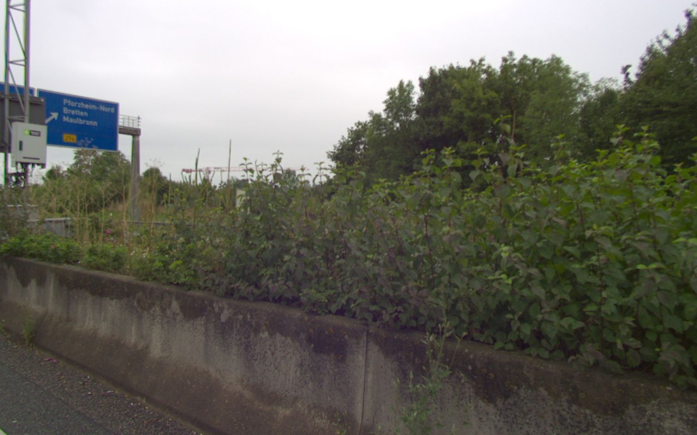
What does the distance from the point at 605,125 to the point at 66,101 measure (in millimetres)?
37722

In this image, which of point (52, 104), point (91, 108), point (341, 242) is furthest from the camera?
point (91, 108)

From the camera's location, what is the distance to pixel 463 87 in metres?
32.8

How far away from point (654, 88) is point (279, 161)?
28220 mm

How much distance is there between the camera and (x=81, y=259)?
5.48 m

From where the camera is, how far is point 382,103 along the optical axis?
36243 millimetres

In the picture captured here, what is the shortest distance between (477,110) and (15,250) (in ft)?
99.0

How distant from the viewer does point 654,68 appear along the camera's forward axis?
90.0ft

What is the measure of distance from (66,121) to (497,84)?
1291 inches

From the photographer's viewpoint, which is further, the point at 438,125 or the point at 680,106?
the point at 438,125

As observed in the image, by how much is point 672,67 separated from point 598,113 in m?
3.77

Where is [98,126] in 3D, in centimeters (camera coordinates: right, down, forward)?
(-2119, -749, 3951)

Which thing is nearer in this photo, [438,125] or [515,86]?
[515,86]

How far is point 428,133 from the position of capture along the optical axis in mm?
34715

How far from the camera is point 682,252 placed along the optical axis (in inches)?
76.8

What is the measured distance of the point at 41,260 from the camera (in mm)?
5378

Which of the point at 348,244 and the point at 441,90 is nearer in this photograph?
the point at 348,244

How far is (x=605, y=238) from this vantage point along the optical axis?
2.28m

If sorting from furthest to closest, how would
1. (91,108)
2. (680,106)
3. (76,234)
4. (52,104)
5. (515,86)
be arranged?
1. (91,108)
2. (52,104)
3. (515,86)
4. (680,106)
5. (76,234)

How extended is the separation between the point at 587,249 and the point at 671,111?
2749cm

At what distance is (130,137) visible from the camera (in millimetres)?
43031

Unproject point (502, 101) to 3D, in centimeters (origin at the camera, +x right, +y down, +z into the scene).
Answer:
(1034, -771, 3387)

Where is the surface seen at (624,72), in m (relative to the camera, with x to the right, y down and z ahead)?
(16.75, -8.66, 31.10)
